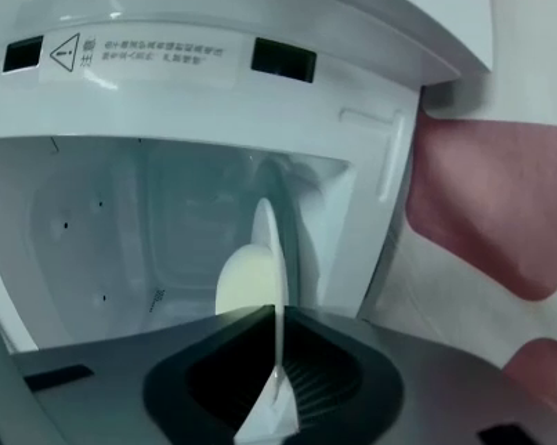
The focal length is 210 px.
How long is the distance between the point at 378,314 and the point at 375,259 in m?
0.049

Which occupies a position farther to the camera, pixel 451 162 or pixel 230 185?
pixel 230 185

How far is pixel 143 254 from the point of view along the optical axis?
0.305 m

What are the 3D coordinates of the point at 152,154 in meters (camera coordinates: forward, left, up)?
(0.271, 0.186, 0.098)

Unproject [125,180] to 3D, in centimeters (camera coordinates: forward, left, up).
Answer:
(24.5, 20.9, 5.4)

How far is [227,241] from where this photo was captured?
1.208 ft

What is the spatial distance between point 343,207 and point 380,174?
0.023 m

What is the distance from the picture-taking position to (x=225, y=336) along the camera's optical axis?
7.6 cm

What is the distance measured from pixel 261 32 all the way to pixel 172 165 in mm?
285

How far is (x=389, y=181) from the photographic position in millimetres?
88

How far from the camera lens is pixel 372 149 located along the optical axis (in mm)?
80

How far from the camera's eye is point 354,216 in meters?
0.091

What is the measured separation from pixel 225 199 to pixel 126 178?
15.4 centimetres

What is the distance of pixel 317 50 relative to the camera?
5.9 cm

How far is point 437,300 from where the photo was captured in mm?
85

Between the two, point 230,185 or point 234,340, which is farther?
point 230,185

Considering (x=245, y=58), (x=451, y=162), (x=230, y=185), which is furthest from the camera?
(x=230, y=185)

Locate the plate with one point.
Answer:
(270, 231)
